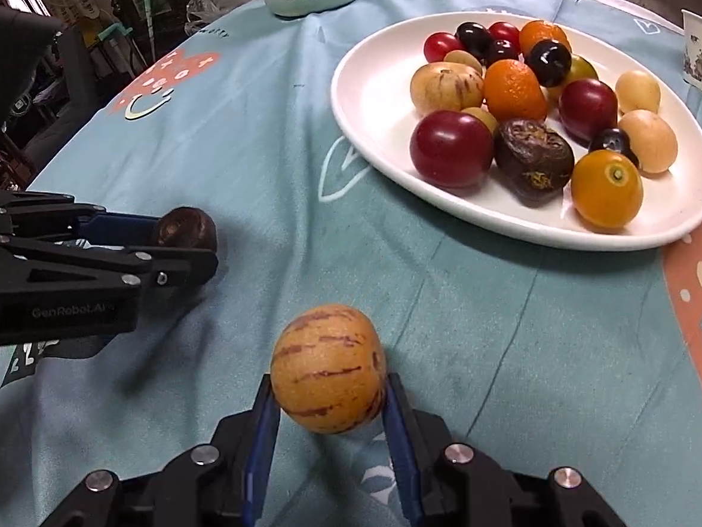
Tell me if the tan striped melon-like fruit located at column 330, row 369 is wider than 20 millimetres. Yes.
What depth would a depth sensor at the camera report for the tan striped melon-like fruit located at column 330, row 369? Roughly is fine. 97 millimetres.
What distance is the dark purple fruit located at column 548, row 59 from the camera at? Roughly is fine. 154 millimetres.
